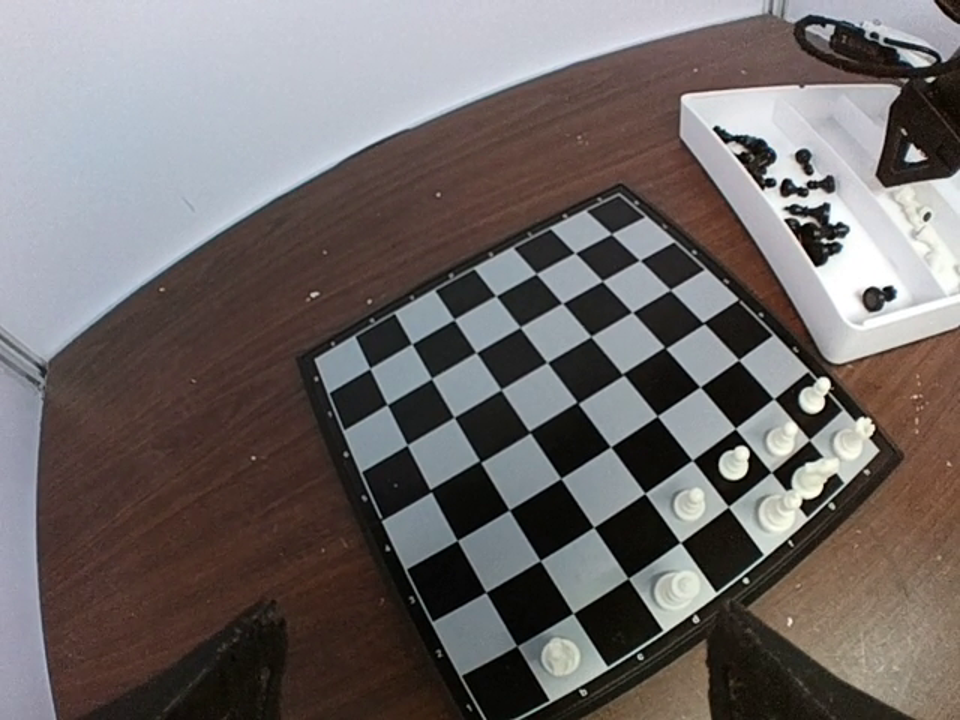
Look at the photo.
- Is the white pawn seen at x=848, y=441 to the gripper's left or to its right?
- right
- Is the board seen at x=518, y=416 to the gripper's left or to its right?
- right
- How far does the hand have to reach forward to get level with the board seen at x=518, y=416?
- around 18.6 cm
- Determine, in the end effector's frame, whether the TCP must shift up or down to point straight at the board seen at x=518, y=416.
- down
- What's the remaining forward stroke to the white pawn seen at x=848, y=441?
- around 12.9 cm
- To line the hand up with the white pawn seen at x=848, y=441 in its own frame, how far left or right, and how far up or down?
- right 18.8 cm, down 3.9 cm
